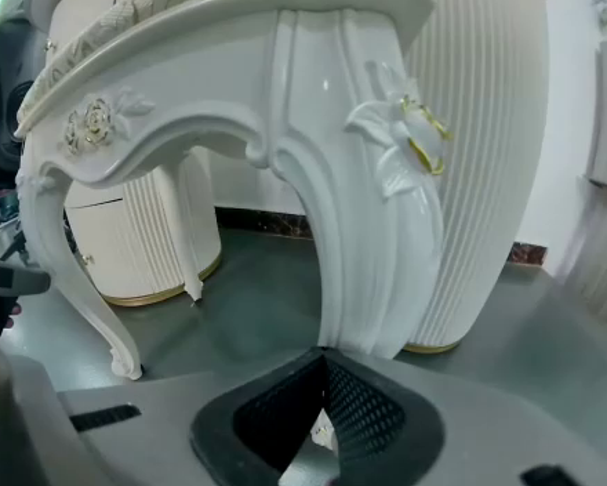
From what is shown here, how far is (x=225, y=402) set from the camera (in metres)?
0.059

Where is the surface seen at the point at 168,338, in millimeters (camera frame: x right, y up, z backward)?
(-262, -181, -346)

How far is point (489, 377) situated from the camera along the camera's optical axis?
25.3 cm

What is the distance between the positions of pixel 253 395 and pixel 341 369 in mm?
44

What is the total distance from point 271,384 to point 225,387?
0.018 metres

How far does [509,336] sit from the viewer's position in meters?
0.312

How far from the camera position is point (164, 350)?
324 millimetres

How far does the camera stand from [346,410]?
0.268 ft

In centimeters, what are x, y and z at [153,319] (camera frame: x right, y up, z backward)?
(-32.3, -16.0, -38.4)

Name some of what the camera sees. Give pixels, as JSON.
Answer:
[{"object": "flower-carved leg", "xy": [370, 203]}]

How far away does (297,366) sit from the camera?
8.9cm

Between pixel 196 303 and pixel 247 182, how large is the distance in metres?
0.364

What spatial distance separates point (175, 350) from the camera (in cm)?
32.7

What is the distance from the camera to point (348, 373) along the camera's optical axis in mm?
83
